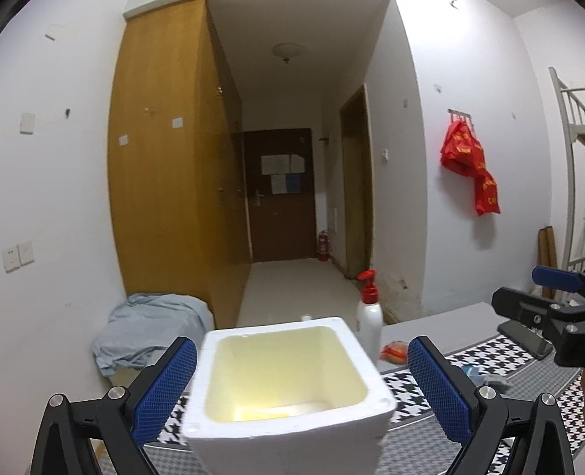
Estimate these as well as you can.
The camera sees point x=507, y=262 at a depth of one hundred forty-two centimetres.
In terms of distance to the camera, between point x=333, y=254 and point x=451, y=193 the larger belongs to point x=333, y=254.
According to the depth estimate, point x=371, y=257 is two hundred twenty-three centimetres from the camera.
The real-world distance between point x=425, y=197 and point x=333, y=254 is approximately two hundred thirty-nine centimetres.
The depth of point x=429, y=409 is twenty-nine centimetres.
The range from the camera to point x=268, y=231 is three hundred ninety-four centimetres.
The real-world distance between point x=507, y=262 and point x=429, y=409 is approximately one hundred eighty-two centimetres.
